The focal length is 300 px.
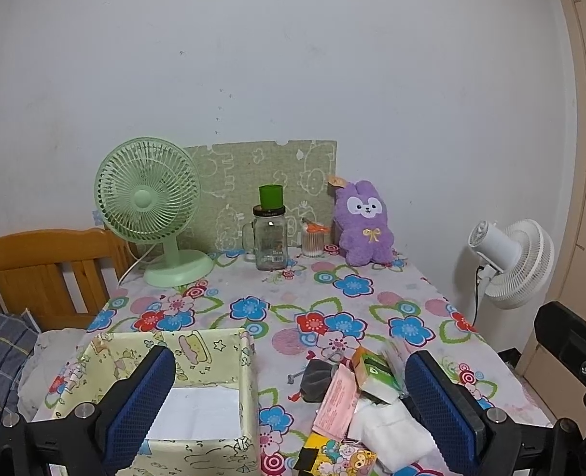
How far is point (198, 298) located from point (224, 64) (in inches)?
21.86

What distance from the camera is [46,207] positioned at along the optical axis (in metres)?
0.667

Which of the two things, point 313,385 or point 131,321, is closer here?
point 313,385

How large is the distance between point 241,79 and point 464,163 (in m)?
0.678

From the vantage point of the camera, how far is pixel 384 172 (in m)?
0.775

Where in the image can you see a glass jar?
(269, 237)

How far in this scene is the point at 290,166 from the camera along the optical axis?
74.7 centimetres

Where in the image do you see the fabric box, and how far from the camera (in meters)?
[188,406], 0.301 meters

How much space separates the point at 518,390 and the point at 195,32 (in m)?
0.971

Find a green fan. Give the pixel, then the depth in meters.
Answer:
[147, 201], 0.497 meters

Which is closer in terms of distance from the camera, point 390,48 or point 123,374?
point 123,374

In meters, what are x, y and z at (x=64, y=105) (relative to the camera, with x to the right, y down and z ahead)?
(-0.629, -0.390, 0.586)

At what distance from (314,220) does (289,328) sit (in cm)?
38.7

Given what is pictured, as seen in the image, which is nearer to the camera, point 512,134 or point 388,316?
point 388,316

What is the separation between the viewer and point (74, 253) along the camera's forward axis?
2.288 ft

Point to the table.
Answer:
(382, 300)

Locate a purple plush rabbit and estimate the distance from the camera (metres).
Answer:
(365,230), 0.683 metres

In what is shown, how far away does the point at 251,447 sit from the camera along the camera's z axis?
0.611 ft

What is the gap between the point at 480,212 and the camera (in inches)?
33.37

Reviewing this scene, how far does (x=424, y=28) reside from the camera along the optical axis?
2.064ft

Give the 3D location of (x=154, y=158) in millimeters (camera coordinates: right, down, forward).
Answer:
(-249, -150, 487)

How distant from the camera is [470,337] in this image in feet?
1.369
